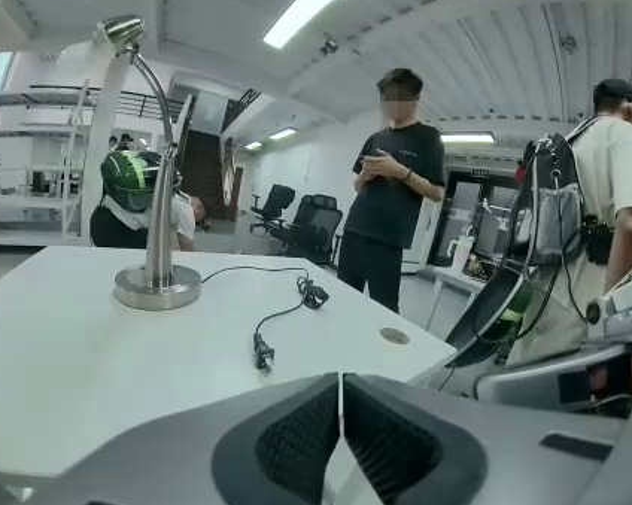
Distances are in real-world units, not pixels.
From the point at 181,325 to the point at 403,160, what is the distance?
1.092 m

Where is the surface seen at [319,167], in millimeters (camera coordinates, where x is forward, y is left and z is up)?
(4135, -57, 1609)

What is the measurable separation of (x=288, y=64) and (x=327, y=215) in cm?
212.1

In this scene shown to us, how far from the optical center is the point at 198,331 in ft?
0.926

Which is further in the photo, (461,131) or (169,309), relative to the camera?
(461,131)

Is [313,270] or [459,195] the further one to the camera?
[459,195]

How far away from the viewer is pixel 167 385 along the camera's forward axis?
184mm

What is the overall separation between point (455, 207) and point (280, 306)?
5104 mm

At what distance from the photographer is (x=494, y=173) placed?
11.735 feet

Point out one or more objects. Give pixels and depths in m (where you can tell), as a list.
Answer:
- white table (24, 365)
- chrome gooseneck lamp (157, 279): 0.327 m
- inline switch (310, 291): 0.440 m
- loose plug (261, 359): 0.236 m
- backpack (547, 209)

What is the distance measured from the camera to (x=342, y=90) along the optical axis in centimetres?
291.8

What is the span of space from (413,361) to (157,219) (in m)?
0.455

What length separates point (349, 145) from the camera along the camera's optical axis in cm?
360.4

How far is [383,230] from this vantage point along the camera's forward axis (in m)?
1.033

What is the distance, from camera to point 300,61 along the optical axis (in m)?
2.427

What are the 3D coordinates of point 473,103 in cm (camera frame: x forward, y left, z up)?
(222.3, -196.7, 196.7)

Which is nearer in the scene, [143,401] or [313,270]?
[143,401]

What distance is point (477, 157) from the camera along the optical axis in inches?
139.94
